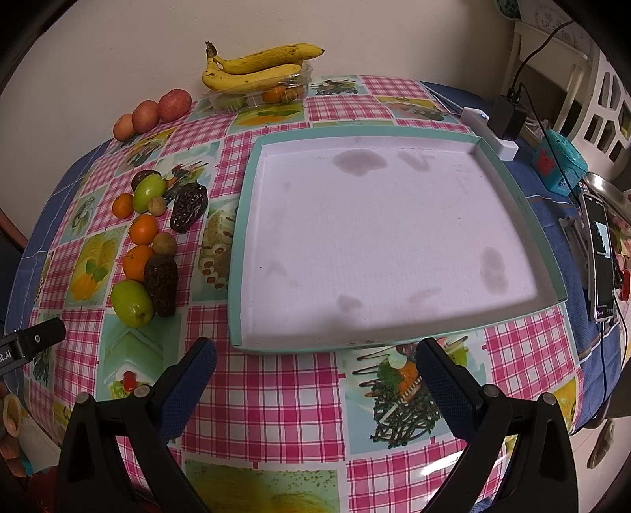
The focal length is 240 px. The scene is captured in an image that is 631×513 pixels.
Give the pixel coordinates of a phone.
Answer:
(600,257)

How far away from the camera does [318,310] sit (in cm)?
18.2

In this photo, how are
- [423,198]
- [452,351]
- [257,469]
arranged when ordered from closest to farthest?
[257,469] → [452,351] → [423,198]

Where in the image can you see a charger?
[507,118]

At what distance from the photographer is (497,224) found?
204mm

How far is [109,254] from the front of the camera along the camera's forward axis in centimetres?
23.2

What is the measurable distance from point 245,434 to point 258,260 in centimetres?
14.2

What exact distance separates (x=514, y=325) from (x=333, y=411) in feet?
0.57

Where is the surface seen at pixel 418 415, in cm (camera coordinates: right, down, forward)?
(7.4, 10.2, 13.8)

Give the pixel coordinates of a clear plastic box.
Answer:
[260,95]

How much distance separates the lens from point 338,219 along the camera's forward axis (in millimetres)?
217

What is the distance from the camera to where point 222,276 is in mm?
204

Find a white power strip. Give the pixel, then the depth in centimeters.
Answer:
[488,134], 26.2 centimeters

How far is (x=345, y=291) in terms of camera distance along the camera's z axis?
186 mm

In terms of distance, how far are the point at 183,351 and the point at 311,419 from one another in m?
0.12

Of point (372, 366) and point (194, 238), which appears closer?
point (372, 366)

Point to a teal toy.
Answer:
[564, 153]

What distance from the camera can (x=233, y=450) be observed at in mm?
133

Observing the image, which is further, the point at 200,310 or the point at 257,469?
the point at 200,310

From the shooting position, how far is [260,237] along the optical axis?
21.5 centimetres

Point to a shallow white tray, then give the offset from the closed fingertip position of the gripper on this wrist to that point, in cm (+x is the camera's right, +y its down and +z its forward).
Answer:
[509,190], offset (23.1, -13.3, 7.7)

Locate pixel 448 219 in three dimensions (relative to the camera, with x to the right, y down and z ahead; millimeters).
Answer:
(134, -51, 210)

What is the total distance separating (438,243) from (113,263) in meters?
0.36
